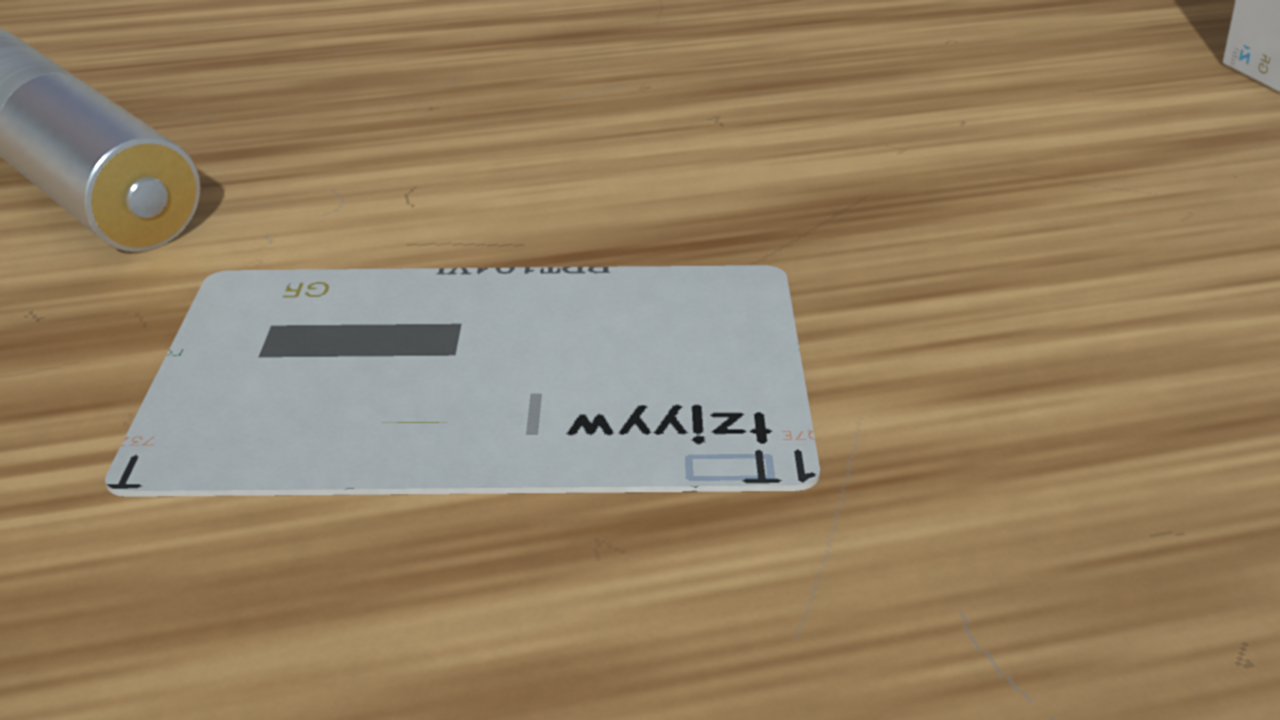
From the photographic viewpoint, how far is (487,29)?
0.311m

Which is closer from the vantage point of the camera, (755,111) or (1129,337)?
(1129,337)

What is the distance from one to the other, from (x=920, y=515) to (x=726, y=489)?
2.3 cm

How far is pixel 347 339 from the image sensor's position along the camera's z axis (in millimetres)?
205

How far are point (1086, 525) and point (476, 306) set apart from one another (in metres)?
0.090

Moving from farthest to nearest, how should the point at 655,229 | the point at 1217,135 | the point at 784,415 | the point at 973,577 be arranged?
the point at 1217,135 > the point at 655,229 > the point at 784,415 > the point at 973,577

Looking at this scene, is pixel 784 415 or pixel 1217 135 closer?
pixel 784 415

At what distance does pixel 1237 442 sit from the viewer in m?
0.184

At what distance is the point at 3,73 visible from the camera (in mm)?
245

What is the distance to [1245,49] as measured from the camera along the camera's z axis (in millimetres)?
282

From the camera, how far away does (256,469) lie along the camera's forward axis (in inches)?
7.09

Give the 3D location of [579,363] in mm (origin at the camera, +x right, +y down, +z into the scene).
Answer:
(-8, 0, 200)

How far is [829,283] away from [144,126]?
0.350ft

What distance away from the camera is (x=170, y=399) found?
0.193 m

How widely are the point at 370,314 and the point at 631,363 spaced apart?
1.55 inches

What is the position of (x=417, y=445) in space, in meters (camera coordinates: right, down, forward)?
(-0.027, 0.011, 0.184)

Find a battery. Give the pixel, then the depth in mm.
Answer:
[92, 153], 220 mm

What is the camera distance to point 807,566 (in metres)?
0.165
